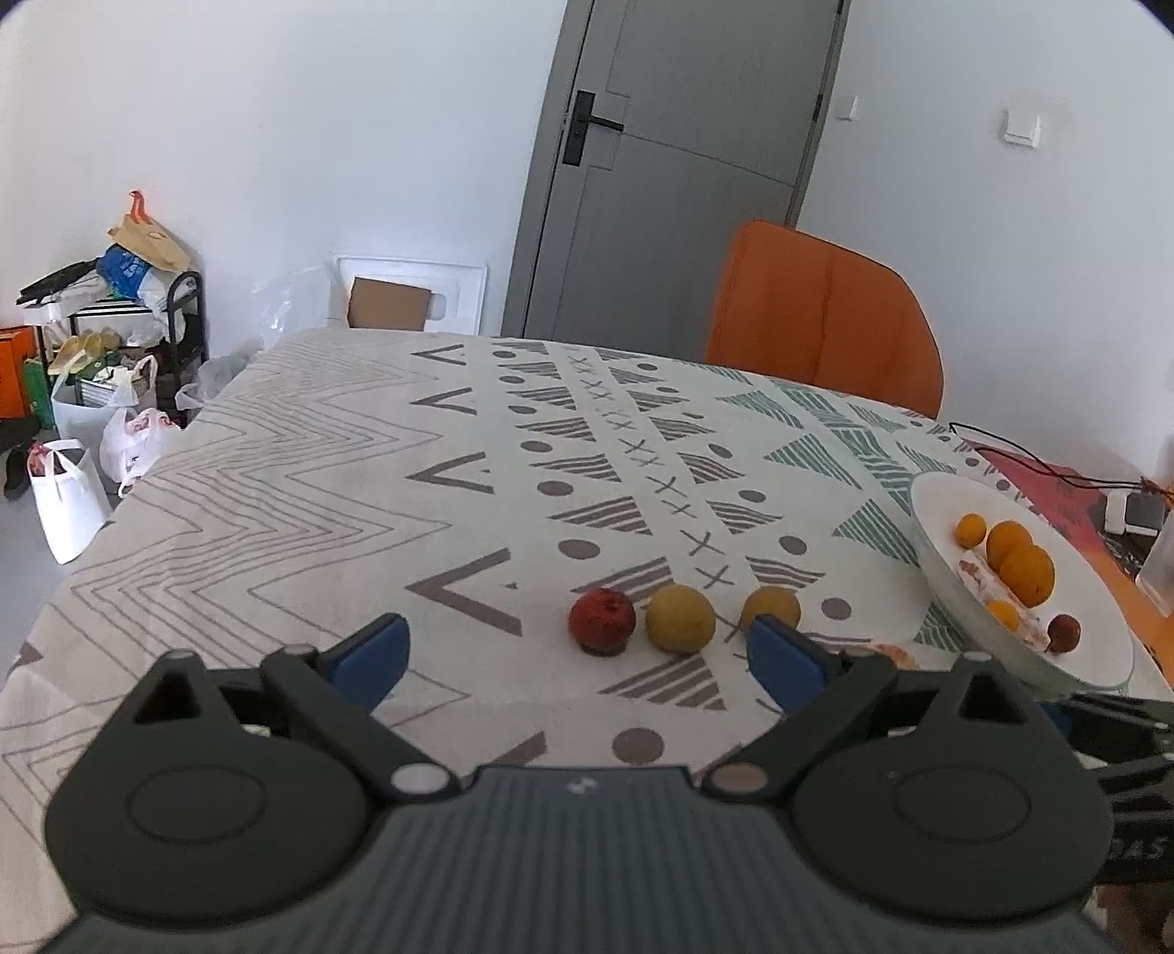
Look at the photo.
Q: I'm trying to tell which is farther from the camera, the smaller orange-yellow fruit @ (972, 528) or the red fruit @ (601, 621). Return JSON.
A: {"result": "smaller orange-yellow fruit"}
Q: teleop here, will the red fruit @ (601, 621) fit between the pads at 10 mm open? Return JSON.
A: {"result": false}
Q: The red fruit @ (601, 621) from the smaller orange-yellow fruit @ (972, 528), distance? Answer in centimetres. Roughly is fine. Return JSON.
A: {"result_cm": 29}
